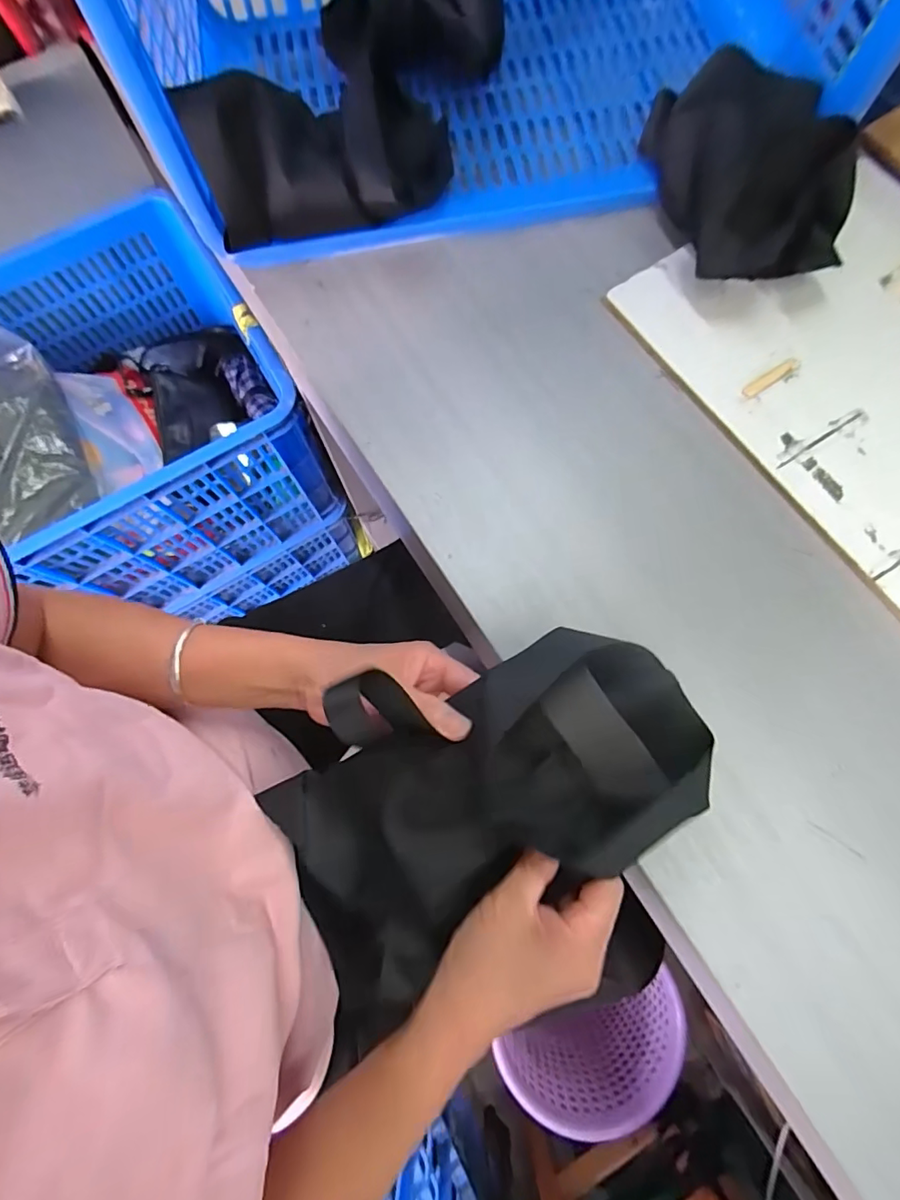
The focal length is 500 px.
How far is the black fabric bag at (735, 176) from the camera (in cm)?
44.5
